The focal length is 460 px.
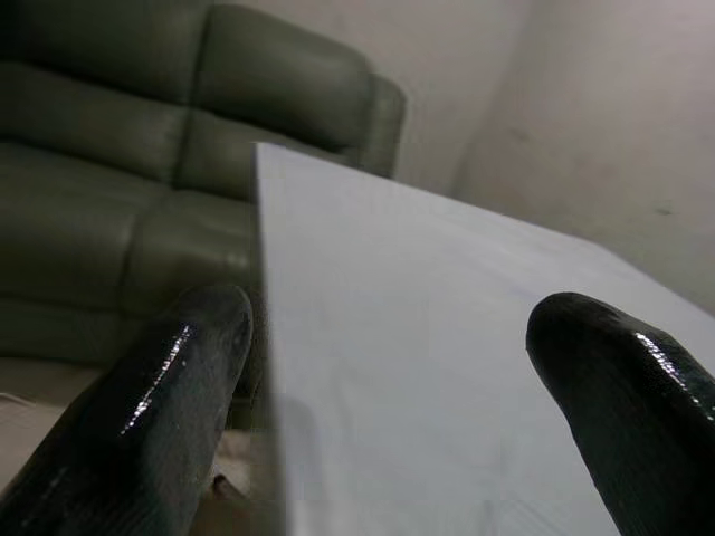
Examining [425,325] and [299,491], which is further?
[425,325]

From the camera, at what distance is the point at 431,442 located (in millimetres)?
221

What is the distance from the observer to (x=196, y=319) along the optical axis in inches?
3.02

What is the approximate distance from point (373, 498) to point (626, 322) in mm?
135

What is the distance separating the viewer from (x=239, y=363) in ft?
0.31

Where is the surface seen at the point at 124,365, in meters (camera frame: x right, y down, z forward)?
(-0.035, 0.015, 0.066)

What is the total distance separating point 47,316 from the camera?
0.93 m

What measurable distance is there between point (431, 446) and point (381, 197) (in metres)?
0.49

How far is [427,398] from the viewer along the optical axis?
0.26 meters

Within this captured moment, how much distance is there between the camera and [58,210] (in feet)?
2.93

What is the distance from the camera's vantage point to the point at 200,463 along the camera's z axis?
75 mm

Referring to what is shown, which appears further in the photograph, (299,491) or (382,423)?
(382,423)

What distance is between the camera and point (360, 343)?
0.934 feet

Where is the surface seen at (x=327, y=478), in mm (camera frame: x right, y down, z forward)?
(-14, 85, 179)

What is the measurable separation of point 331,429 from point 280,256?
0.615 feet

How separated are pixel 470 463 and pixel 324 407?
0.07m

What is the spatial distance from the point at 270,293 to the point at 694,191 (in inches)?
39.60

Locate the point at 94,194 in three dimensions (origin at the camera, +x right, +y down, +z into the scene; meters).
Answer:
(-0.601, -0.158, 1.010)

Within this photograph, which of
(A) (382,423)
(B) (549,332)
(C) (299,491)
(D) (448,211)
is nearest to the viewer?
(B) (549,332)

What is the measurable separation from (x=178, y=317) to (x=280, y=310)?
0.21 metres

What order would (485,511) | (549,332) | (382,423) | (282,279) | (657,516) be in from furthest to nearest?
(282,279) > (382,423) > (485,511) > (549,332) > (657,516)

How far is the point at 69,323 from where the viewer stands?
0.95 metres

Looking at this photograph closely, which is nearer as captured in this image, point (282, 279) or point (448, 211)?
point (282, 279)
